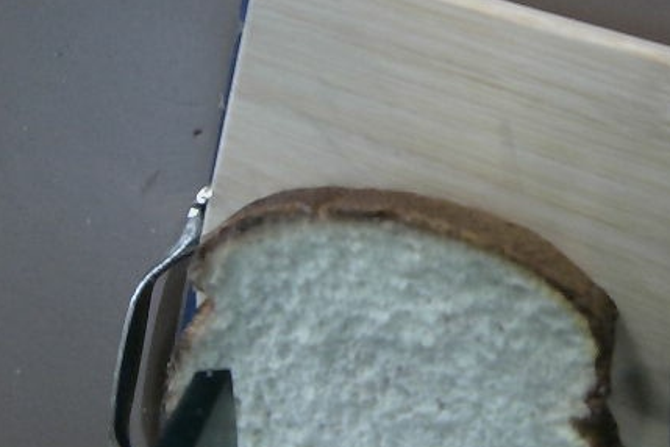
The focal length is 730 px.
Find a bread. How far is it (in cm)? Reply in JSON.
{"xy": [408, 371], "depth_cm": 15.2}
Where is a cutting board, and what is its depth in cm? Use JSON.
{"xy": [517, 105], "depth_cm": 14.7}
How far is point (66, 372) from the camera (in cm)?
21.4
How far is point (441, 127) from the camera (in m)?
0.153
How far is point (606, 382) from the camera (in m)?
0.141
